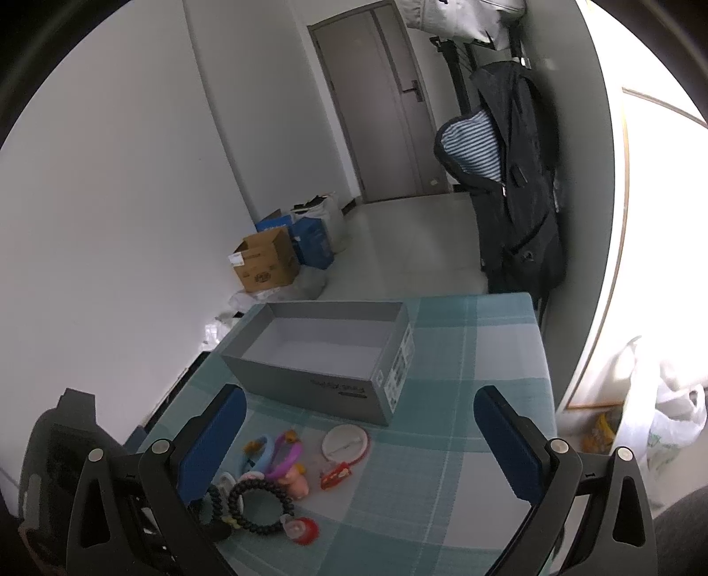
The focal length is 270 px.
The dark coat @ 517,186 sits 14.2 inches from the camera.
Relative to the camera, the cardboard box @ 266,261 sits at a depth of 45.2 inches.
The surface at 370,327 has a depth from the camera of 11.3 inches.
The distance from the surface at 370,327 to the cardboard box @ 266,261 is 38.9 inches.
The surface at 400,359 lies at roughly 9.5 inches from the camera.
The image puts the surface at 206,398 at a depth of 11.9 inches.
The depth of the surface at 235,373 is 10.9 inches.
